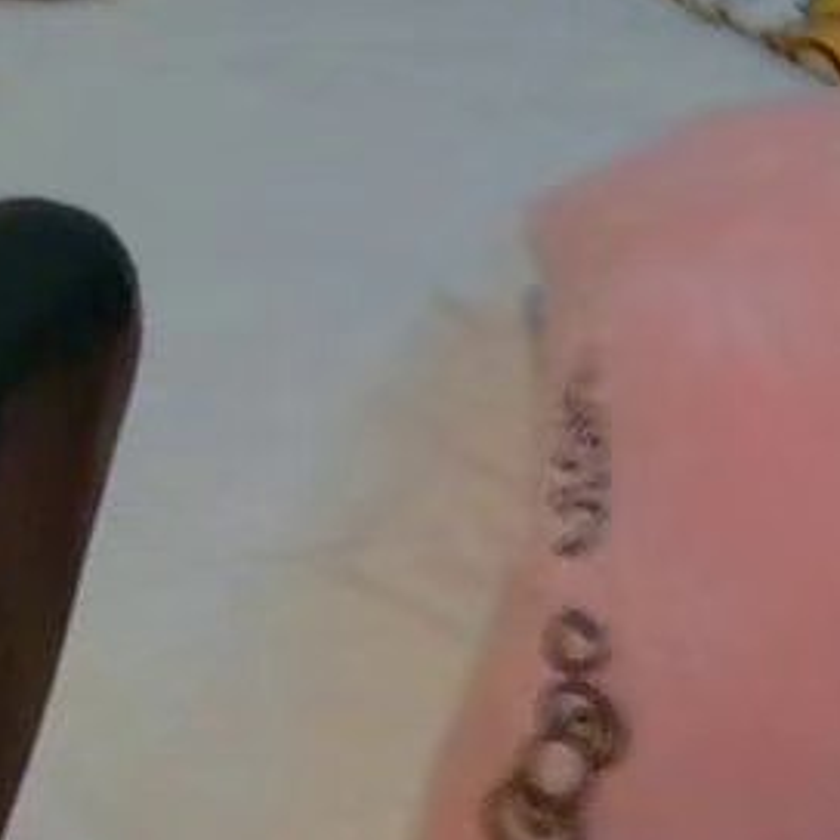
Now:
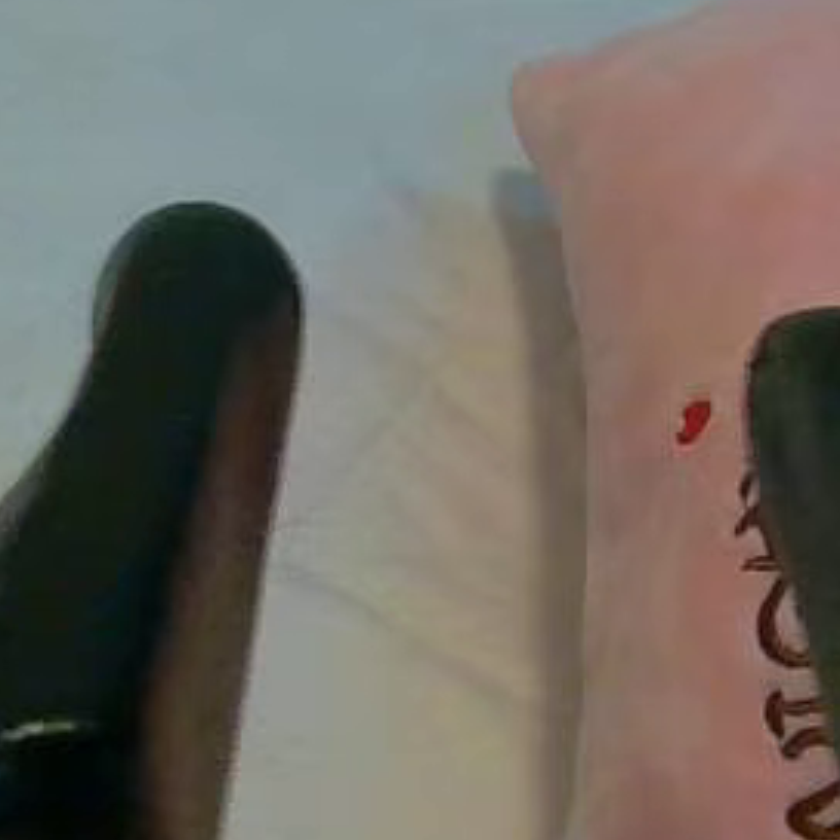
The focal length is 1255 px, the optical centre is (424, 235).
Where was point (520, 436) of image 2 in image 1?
[524, 479]
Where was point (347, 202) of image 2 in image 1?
[396, 320]
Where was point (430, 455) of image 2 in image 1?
[452, 495]
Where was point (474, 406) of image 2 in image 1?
[489, 459]
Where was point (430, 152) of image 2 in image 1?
[466, 280]
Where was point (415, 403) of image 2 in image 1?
[442, 459]
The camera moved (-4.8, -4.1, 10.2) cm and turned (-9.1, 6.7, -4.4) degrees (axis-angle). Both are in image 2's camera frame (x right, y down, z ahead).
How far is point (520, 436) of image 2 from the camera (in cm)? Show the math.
Match in image 1: (524, 479)
Lens distortion: small
Without the rotation = (524, 479) rotated by (9.1, -6.7, 4.4) degrees = (365, 278)
Shift in y = 278 - 436 = -158 px
Pixels from centre = 278 - 235 = 43 px
Depth = (focal length * move down - pixels from centre * move ahead) / shift = (1255 * (-4.1) - 43 * 10.2) / (-158) = (-5145.5 - 438.6) / (-158) = -5584.1 / (-158) = 35.3 cm
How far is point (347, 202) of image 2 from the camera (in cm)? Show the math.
Match in image 1: (396, 320)
Lens distortion: small
Without the rotation = (396, 320) rotated by (9.1, -6.7, 4.4) degrees = (249, 112)
Shift in x = 249 - 347 = -98 px
Pixels from centre = 249 - 424 = -175 px
Depth = (focal length * move right - pixels from centre * move ahead) / shift = (1255 * (-4.8) - (-175) * 10.2) / (-98) = (-6024 - (-1785)) / (-98) = -4239 / (-98) = 43.3 cm
